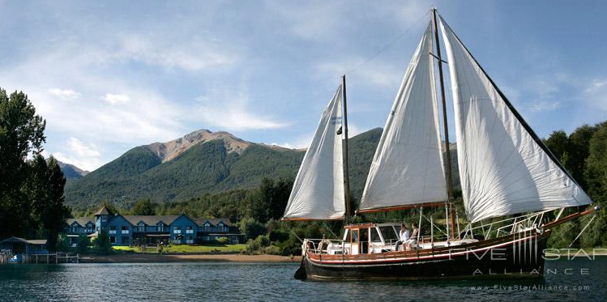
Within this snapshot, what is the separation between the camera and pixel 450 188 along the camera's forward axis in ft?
114

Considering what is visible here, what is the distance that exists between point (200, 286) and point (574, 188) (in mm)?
25331

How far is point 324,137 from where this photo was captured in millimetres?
39944

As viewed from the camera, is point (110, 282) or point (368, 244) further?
point (110, 282)

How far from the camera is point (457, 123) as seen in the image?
33.2 metres

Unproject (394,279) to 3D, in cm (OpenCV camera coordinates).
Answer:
(563, 800, 3428)

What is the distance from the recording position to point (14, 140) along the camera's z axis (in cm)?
7439

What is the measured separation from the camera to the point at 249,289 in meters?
36.4

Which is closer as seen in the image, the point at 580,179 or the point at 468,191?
the point at 468,191

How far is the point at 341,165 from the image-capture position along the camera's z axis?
39717mm

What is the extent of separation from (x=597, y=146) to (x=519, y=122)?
173ft

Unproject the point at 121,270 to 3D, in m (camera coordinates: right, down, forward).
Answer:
(-20.80, 13.74, 63.07)

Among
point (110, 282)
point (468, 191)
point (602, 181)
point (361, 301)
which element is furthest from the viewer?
point (602, 181)

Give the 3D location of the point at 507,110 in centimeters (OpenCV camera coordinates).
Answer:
(1167, -232, 3154)

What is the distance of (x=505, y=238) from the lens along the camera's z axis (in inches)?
1233

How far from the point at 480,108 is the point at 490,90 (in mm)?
1202

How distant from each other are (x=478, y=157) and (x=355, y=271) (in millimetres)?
10804

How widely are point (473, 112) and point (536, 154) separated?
4.33 metres

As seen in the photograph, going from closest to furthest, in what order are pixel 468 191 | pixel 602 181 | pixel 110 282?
pixel 468 191, pixel 110 282, pixel 602 181

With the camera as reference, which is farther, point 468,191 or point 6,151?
point 6,151

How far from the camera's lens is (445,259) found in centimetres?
3235

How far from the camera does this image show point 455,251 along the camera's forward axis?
32.2 m

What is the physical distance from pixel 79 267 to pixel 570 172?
220 ft
